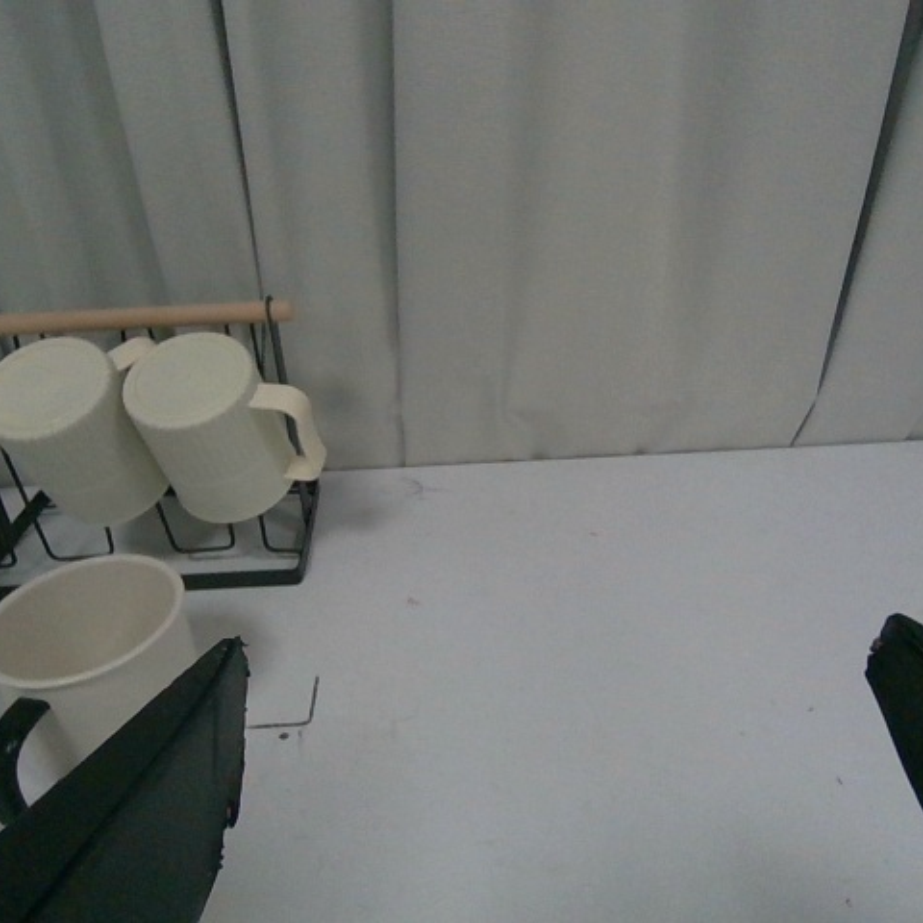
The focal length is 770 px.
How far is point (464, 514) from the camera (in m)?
0.593
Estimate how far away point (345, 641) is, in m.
0.475
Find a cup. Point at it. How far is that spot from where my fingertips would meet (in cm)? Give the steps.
Where the fingertips would meet: at (526, 642), depth ≈ 10.0 cm
Cup: at (210, 422), depth ≈ 41.9 cm
Ahead = object depth - fingertip depth = 41.9 - 10.0 = 31.9 cm
Right of the fingertips ≈ -14.8 cm
Down from the fingertips ≈ -4.9 cm
Total distance = √(ahead² + right² + down²) = √(31.9² + (-14.8)² + (-4.9)²) = 35.5 cm
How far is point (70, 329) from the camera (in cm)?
48.2
